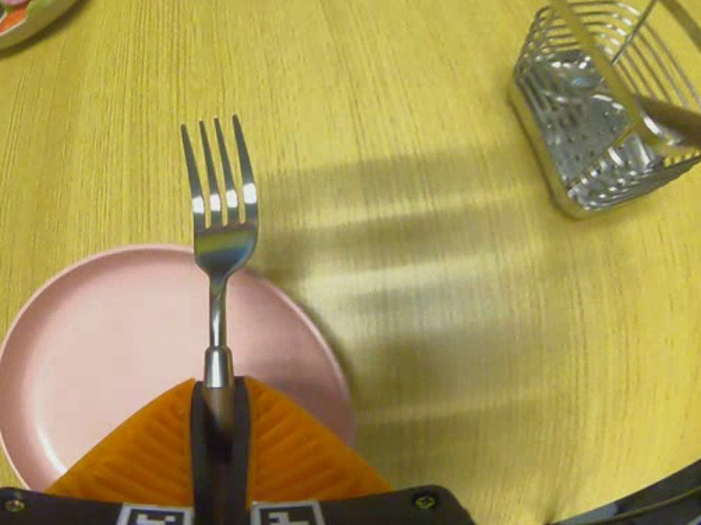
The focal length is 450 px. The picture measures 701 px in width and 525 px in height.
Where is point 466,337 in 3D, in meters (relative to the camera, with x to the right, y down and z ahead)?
(0.060, 0.044, 0.220)

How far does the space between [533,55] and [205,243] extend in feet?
0.61

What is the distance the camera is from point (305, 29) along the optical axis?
0.841 ft

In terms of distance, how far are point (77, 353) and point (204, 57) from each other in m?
0.23

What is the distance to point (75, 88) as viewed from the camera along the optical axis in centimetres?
25.9

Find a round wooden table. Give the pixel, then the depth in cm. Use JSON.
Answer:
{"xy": [379, 50], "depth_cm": 25.0}

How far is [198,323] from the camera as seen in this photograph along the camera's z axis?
22.1 cm

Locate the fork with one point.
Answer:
(222,222)

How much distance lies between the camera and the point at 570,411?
0.21 m

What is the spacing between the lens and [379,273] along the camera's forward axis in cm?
22.8

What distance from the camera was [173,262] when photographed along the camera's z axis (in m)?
0.22

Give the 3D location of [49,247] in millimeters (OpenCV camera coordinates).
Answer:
(-188, -6, 239)

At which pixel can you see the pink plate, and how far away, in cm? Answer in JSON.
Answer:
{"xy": [101, 343], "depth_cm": 22.0}

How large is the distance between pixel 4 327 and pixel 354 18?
335 millimetres

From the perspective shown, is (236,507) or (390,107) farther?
(390,107)

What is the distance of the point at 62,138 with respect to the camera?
0.25m

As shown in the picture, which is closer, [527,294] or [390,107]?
[527,294]

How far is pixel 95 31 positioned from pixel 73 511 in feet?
1.22

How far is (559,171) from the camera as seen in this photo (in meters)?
0.21

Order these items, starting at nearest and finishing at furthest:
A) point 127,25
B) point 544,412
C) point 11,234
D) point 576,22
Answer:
point 576,22 → point 544,412 → point 11,234 → point 127,25
